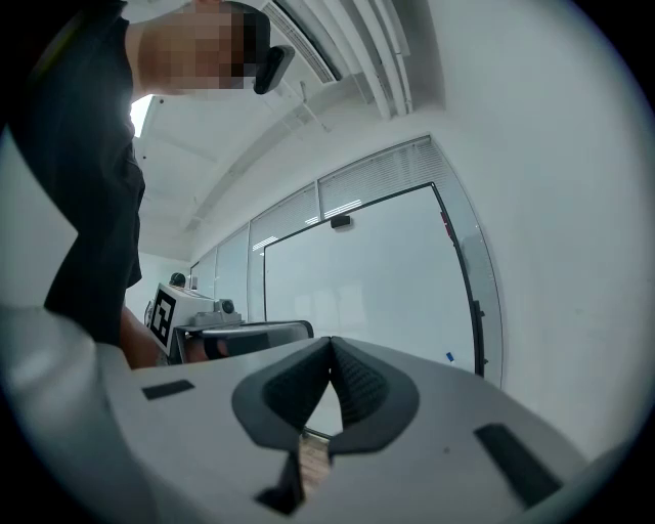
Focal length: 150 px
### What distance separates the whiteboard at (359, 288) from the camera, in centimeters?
75.5

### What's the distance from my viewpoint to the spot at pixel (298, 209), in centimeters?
155.1

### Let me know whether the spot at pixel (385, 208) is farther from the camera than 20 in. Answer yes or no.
Yes.

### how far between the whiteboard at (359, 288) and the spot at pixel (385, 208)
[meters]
0.433

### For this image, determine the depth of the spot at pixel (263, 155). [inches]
84.2

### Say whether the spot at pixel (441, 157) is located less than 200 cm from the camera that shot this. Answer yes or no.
Yes.

